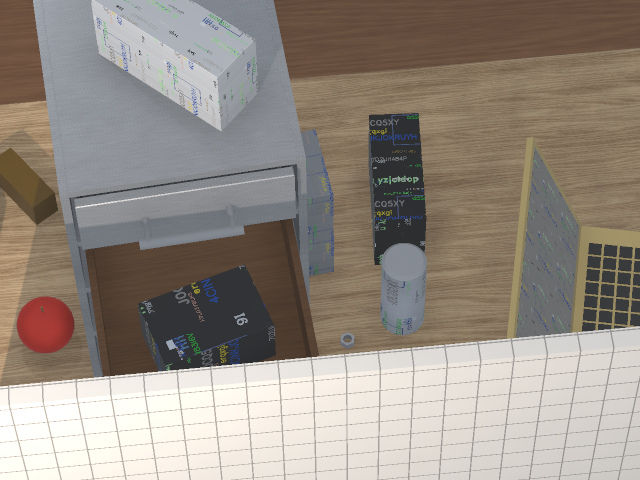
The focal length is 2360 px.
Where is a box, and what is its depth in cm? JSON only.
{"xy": [181, 54], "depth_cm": 237.3}
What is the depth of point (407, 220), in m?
2.826
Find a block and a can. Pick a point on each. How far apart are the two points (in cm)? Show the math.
Block: at (26, 187), depth ≈ 292.9 cm
Can: at (403, 288), depth ≈ 276.0 cm
Difference across the image ≈ 47.8 cm
Depth difference = 292.9 - 276.0 = 16.9 cm
Distance = sqrt(difference across the image^2 + depth difference^2) = sqrt(47.8^2 + 16.9^2) = 50.7 cm
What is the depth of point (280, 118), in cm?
244.5
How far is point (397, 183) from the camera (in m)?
2.850
